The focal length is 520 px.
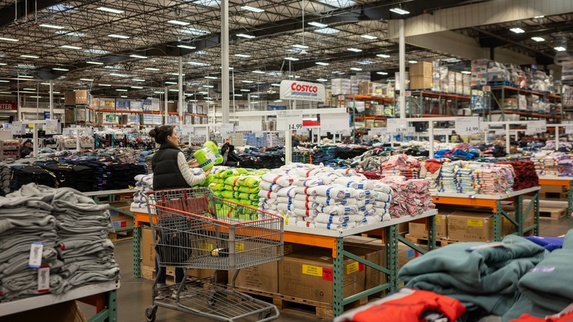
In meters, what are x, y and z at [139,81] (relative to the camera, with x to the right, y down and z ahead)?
(-10.50, -5.66, 37.50)

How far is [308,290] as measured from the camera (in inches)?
199

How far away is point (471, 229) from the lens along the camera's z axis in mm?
7699

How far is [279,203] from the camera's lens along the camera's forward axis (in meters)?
5.29

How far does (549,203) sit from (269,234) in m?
10.0

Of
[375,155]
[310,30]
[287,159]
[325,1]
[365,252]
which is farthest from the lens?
[310,30]

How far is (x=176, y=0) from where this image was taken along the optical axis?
17.8 m

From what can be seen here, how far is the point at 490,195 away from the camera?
24.4 ft

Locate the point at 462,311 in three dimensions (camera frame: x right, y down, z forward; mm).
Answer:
(590, 504, 1755)

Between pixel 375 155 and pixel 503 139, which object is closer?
pixel 375 155

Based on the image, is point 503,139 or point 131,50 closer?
point 503,139

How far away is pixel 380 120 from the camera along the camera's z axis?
795 inches

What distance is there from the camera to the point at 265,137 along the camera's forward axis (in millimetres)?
24391

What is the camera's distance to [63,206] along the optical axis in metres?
3.09

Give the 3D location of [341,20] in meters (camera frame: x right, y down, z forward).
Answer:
(1.98, -5.09, 18.95)

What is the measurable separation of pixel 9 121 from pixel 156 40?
66.2 feet

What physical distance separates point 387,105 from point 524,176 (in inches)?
466

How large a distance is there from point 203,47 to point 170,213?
19153mm

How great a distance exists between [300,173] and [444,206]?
4.11 meters

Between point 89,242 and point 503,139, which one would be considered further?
point 503,139

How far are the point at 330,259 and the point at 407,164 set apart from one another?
3.30 m

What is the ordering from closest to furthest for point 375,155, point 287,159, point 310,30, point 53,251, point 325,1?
point 53,251, point 287,159, point 375,155, point 325,1, point 310,30

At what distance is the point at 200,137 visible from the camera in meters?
22.0
